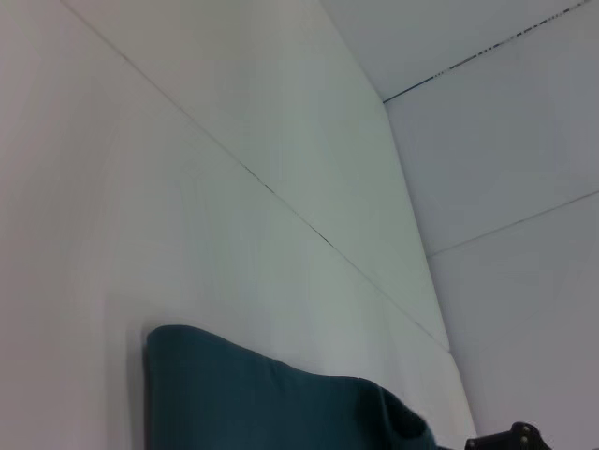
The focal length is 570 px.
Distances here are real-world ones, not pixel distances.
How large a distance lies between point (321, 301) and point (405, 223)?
500 mm

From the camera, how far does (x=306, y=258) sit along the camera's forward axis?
527 mm

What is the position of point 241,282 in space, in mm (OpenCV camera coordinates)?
(-36, 38, 402)

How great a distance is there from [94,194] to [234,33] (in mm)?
334

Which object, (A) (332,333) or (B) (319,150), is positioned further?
(B) (319,150)

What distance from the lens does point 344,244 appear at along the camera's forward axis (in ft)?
2.106

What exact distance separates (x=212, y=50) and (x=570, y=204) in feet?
2.224

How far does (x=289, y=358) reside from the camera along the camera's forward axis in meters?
0.422

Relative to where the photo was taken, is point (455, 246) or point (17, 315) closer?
point (17, 315)

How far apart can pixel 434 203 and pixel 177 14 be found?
707 millimetres

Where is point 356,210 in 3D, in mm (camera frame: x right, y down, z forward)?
(82, -24, 739)

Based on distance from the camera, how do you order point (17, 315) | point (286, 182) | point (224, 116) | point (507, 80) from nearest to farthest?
point (17, 315) → point (224, 116) → point (286, 182) → point (507, 80)

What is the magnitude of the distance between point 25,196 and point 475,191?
2.929 ft

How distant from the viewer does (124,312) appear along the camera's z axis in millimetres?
287

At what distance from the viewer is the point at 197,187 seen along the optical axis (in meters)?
0.397

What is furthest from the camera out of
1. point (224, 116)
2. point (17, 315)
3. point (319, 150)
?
point (319, 150)

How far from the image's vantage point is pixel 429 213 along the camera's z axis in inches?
42.02

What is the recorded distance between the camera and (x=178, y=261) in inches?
13.54

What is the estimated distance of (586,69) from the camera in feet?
3.263

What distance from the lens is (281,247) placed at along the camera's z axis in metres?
0.484

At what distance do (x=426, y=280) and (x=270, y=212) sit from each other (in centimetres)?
54.4

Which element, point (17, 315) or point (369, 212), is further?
point (369, 212)

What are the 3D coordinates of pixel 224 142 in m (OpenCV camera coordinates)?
(-0.056, -0.069, 0.461)
